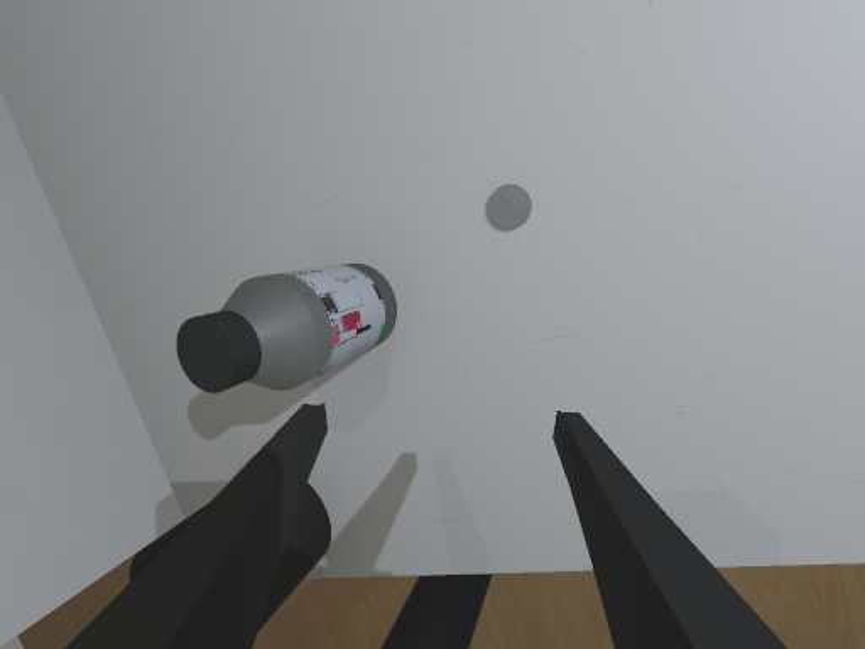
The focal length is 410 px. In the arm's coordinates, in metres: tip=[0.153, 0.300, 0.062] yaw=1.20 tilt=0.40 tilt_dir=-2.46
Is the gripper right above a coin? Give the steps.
Coin: at (509, 207)
Spot straight below the gripper: (509, 339)
Gap right in the image ≈ -0.004 m
Gap up in the image ≈ 0.068 m
Image right, in the arm's axes = (cos(yaw), sin(yaw)) = (cos(1.20), sin(1.20)) = (0.362, 0.932)
Image up, in the arm's axes = (-sin(yaw), cos(yaw)) = (-0.932, 0.362)
Move = gap right × image right + gap up × image up = -0.004 × (0.362, 0.932) + 0.068 × (-0.932, 0.362) = (-0.065, 0.021) m
New position = tip + move = (0.153, 0.300) + (-0.065, 0.021) = (0.088, 0.321) m
Length of the move = √((-0.065)² + 0.021²) = 0.068 m
Lined up (within 0.02 m)? 0.068 ≥ 0.02, so no
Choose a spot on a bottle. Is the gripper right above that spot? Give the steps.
Bottle: at (288, 328)
Spot straight below the gripper: (509, 339)
Gap right in the image ≈ -0.074 m
Gap up in the image ≈ 0.016 m
Image right, in the arm's axes = (cos(yaw), sin(yaw)) = (cos(1.20), sin(1.20)) = (0.362, 0.932)
Image up, in the arm's axes = (-sin(yaw), cos(yaw)) = (-0.932, 0.362)
Move = gap right × image right + gap up × image up = -0.074 × (0.362, 0.932) + 0.016 × (-0.932, 0.362) = (-0.042, -0.063) m
New position = tip + move = (0.153, 0.300) + (-0.042, -0.063) = (0.111, 0.237) m
Length of the move = √((-0.042)² + (-0.063)²) = 0.076 m
Lined up (within 0.02 m)? 0.076 ≥ 0.02, so no
